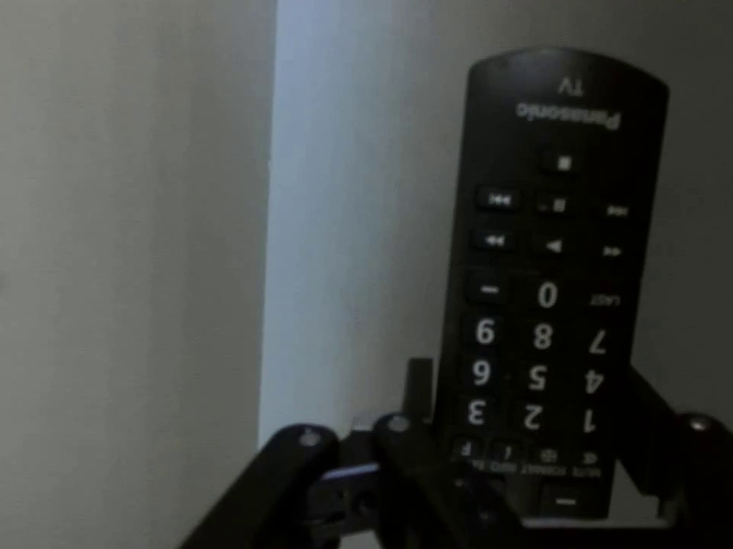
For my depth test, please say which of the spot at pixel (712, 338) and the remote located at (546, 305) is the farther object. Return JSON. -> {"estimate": "spot at pixel (712, 338)"}
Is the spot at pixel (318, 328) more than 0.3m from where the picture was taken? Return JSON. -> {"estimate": false}
